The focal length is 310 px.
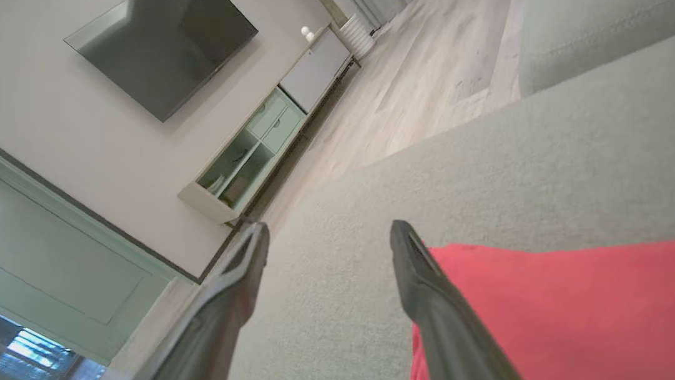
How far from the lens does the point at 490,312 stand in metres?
0.139

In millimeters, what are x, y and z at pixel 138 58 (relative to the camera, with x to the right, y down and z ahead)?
(-1317, -873, 2005)

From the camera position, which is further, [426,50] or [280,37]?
[280,37]

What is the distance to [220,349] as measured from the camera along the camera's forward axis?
6.4 centimetres

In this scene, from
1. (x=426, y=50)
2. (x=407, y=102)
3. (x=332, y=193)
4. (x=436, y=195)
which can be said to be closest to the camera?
(x=436, y=195)

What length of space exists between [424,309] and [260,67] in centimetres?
288.6

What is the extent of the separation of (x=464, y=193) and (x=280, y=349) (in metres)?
0.242

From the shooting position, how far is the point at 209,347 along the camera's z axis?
0.062 m

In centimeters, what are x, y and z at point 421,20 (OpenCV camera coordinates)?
(65.1, -130.7, 246.1)

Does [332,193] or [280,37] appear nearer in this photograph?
[332,193]

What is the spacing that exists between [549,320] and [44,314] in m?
2.750

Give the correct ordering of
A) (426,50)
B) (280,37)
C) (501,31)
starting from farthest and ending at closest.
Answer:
(280,37) > (426,50) > (501,31)

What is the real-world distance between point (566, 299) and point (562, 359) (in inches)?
0.93

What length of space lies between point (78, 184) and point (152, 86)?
2.552 feet

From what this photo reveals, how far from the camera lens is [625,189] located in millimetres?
174

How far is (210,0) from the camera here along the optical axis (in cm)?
241.9

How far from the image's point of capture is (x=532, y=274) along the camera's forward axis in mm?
140

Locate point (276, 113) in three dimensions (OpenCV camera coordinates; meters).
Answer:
(-0.452, -0.561, 2.279)

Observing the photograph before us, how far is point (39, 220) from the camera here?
188.8 centimetres

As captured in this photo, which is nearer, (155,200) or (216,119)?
(155,200)

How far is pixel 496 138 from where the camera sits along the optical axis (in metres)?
0.300

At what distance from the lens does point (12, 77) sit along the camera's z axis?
1.621 m

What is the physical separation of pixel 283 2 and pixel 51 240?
9.046 feet
